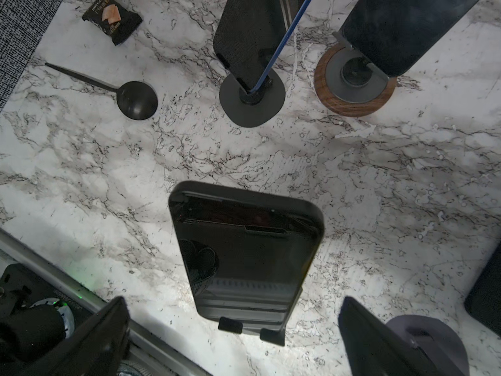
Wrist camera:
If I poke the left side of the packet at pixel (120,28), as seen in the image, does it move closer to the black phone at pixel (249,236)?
yes
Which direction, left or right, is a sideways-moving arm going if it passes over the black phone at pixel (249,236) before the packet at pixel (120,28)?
left
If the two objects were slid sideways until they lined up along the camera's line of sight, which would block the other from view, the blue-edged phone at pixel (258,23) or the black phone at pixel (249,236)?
the black phone
